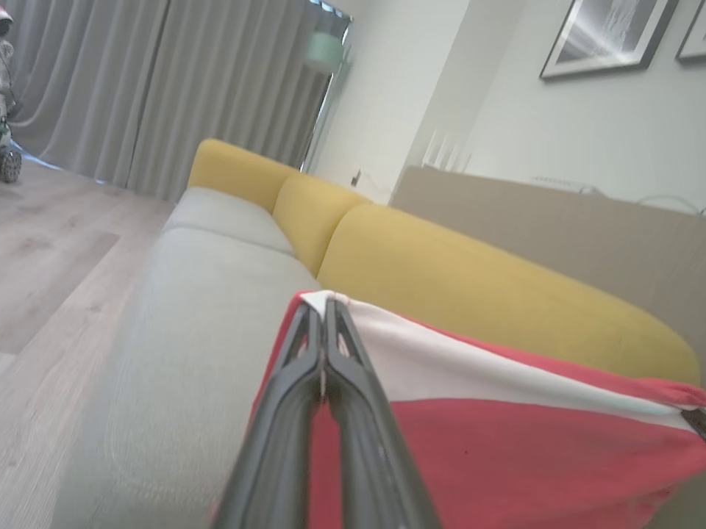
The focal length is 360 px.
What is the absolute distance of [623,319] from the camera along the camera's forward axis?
1.795 ft

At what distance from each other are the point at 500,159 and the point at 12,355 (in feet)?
5.729

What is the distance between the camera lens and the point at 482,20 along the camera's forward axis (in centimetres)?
156.2

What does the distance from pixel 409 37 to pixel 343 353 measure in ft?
7.304

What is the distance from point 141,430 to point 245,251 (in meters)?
0.744

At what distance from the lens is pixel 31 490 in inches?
21.76

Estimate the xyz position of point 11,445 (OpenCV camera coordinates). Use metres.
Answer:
(-0.639, 0.344, 0.601)

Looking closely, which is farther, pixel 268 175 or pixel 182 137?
pixel 182 137

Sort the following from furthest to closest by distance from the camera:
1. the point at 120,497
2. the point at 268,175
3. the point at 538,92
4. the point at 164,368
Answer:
1. the point at 268,175
2. the point at 538,92
3. the point at 164,368
4. the point at 120,497

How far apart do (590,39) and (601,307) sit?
1188mm

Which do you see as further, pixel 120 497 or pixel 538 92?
pixel 538 92

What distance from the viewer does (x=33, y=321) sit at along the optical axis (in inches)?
36.02

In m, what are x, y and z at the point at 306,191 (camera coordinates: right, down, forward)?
(-0.236, -0.367, 1.784)

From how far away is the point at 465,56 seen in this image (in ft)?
5.223

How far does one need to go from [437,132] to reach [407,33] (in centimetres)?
73.1

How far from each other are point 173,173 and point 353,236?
2084mm

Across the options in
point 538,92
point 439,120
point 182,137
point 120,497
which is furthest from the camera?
point 182,137

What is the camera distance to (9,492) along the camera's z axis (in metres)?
0.532

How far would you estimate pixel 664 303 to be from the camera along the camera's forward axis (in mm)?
717

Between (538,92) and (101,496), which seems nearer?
(101,496)

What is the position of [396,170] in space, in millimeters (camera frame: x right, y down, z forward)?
(198, -443, 1714)

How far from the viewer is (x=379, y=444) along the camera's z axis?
0.210ft

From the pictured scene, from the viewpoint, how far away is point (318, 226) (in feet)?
5.003
